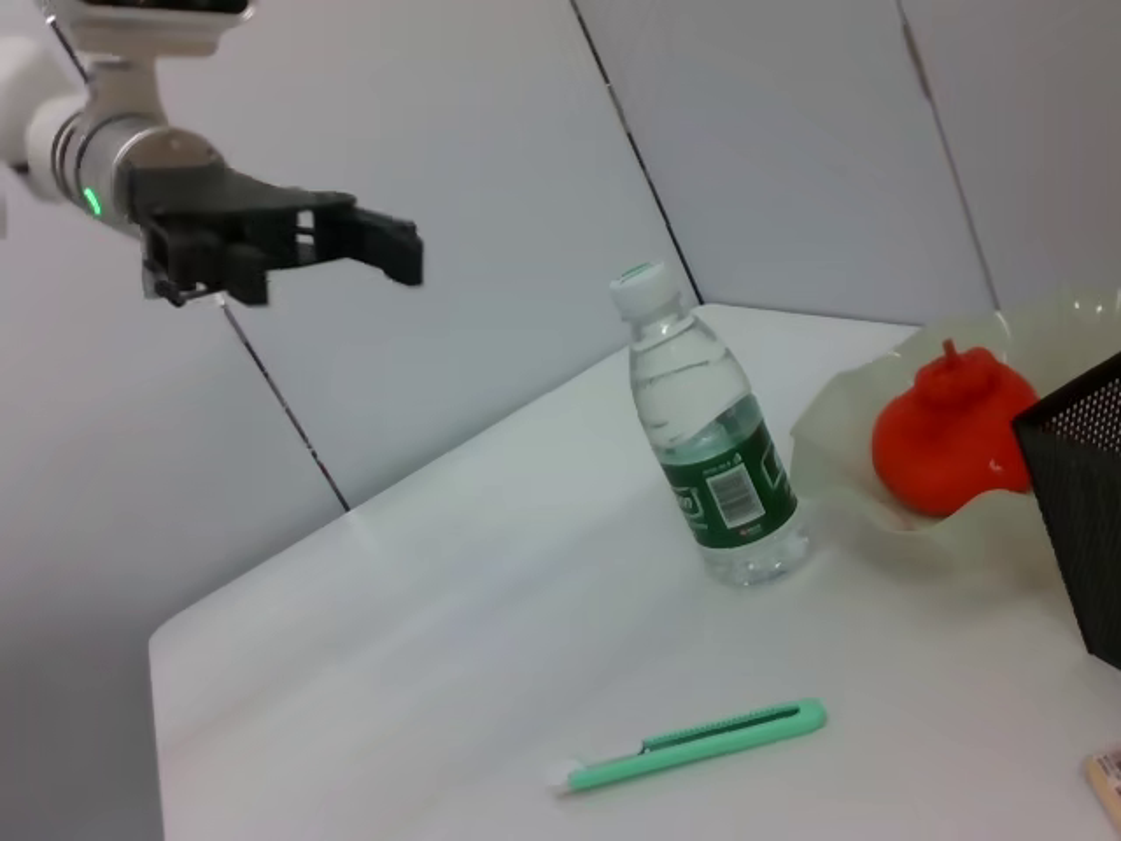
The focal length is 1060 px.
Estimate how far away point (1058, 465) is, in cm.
37.1
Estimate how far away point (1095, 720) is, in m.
0.393
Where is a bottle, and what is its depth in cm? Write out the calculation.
Location: (712, 456)
Endpoints: (632, 269), (775, 577)
Apparent span = √((775 - 632)² + (577 - 269)²) = 340 px
Actual span ≈ 18.0 cm
Distance = focal length · actual span / apparent span = 1060 · 18.0 / 340 = 56.1 cm
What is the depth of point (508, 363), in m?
1.014
